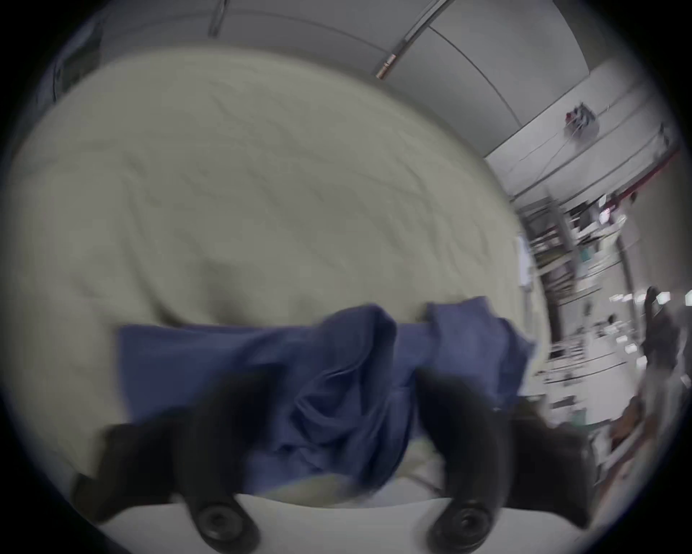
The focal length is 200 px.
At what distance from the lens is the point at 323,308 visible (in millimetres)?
156

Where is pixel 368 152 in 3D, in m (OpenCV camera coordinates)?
(0.031, -0.178, 0.254)

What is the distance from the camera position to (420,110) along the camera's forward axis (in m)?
0.550

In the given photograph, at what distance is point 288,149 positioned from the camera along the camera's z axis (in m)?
0.190

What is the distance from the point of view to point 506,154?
5.245 feet

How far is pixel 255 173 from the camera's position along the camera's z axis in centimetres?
16.2

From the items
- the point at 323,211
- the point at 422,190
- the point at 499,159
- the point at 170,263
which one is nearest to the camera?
the point at 170,263

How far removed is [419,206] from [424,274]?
10.6 centimetres

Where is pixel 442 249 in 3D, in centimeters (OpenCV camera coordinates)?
(13.1, -3.8, 25.9)

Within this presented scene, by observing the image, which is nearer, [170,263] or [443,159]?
[170,263]

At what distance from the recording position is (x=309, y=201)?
180 mm

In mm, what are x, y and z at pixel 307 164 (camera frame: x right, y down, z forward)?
(-41, -120, 194)

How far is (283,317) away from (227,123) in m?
0.225

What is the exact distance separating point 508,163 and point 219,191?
2738mm

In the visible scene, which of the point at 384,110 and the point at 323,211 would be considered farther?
the point at 384,110

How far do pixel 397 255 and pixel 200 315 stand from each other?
18.7cm

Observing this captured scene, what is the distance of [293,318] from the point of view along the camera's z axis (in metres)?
0.142

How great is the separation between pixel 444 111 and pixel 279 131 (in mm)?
1492

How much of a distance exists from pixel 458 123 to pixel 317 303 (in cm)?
172.4

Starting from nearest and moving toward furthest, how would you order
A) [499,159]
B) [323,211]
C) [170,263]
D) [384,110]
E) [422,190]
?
[170,263] < [323,211] < [422,190] < [384,110] < [499,159]

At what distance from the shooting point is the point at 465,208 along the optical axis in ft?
1.166

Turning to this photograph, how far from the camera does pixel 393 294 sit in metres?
0.194

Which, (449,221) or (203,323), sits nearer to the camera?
(203,323)
